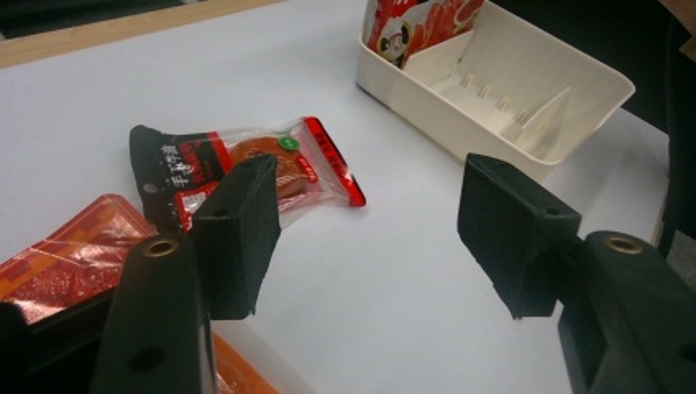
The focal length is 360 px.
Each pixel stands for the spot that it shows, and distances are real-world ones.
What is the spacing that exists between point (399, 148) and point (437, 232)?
0.095m

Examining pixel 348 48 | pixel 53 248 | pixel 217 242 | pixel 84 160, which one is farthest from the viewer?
pixel 348 48

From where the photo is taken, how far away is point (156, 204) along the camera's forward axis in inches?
9.09

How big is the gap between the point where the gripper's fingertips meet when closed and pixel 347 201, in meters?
0.172

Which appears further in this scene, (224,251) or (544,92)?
(544,92)

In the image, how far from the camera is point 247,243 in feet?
0.256

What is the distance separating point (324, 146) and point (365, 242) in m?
0.090

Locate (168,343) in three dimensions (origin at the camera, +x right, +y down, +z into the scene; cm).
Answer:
(-2.6, 2.1, 5.0)

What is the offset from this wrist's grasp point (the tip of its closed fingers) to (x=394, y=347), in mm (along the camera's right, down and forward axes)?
(25, 98, 114)

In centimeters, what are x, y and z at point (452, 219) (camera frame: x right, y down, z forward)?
(8.8, 1.8, 29.9)

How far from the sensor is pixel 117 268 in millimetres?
205

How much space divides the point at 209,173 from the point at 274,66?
17.6cm

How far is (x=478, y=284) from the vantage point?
0.864 feet

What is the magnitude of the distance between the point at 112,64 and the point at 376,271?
0.310 m

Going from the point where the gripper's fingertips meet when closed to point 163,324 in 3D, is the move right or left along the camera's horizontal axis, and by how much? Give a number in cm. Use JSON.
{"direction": "left", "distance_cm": 3.3}

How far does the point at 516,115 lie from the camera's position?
40.4 cm

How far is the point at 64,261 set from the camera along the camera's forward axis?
0.199 m

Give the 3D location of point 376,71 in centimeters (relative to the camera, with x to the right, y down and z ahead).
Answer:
(2.8, -12.4, 35.0)

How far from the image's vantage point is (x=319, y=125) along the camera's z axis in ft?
1.054

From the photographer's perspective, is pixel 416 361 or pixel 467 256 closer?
pixel 416 361

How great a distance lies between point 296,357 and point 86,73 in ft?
1.020

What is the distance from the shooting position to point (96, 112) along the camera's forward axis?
292 mm

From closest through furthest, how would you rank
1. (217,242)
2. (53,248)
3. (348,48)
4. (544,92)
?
(217,242) → (53,248) → (544,92) → (348,48)

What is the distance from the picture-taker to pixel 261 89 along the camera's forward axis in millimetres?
354

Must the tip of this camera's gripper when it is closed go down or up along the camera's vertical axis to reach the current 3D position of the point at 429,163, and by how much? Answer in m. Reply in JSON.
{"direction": "up", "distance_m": 0.027}

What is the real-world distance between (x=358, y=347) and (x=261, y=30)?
14.75 inches

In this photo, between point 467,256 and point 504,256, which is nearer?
point 504,256
